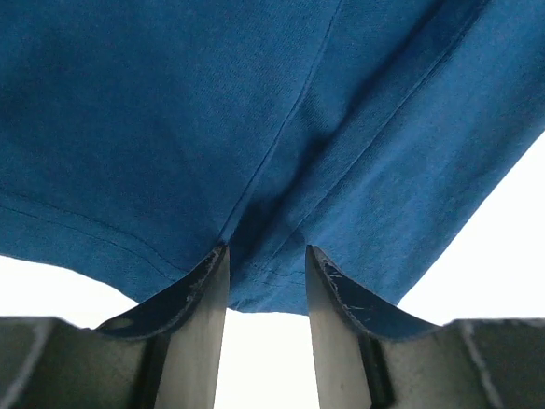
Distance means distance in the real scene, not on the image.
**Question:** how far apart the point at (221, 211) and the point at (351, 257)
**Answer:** 73 millimetres

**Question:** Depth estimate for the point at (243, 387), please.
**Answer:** 219 millimetres

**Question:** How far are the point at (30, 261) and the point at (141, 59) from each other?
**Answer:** 89 millimetres

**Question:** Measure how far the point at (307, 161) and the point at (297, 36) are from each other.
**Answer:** 50 millimetres

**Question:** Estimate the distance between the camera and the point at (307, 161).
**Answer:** 152 millimetres

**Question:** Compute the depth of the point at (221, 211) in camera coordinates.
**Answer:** 149 millimetres

